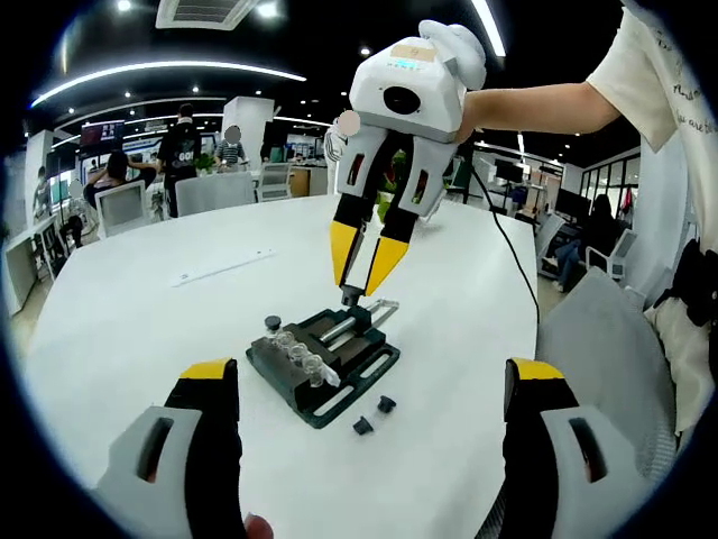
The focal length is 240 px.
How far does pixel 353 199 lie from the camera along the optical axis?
173mm

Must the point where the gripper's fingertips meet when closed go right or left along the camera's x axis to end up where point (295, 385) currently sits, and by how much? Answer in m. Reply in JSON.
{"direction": "left", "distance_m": 0.071}

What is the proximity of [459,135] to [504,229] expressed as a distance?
1.160 meters

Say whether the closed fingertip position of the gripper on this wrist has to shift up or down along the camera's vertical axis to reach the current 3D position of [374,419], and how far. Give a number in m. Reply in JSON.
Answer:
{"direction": "down", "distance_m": 0.108}

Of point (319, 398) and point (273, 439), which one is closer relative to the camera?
point (273, 439)

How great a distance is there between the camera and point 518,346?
0.318 meters

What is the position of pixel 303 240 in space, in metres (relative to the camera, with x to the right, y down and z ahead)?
(-0.187, -0.055, 0.667)

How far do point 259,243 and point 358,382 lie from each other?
50.6cm

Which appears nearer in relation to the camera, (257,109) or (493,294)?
(493,294)

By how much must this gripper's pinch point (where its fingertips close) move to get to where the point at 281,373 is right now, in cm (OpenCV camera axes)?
(-8.9, 5.3, 8.7)

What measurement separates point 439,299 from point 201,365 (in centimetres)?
42.5

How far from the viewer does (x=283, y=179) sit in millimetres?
3158

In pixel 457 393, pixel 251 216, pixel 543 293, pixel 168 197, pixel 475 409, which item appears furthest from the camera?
pixel 543 293

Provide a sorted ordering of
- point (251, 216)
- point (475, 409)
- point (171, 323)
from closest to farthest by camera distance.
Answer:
point (475, 409) < point (171, 323) < point (251, 216)

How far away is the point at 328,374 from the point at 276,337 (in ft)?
0.232

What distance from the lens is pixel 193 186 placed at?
0.948 meters

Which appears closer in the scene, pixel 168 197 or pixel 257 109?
pixel 168 197

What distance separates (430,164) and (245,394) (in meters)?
0.290

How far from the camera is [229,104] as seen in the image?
12.402 feet

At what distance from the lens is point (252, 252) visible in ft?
1.827

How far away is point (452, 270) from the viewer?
58.2 cm

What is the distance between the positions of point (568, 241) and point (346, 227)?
3144 mm

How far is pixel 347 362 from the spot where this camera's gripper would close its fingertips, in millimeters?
146

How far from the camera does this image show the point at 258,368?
0.236 m

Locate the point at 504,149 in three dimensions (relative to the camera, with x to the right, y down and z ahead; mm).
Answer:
(3575, -2878, 4972)

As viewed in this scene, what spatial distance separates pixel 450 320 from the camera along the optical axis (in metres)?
0.382

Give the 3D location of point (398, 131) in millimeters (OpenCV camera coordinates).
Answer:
(24, -97, 161)
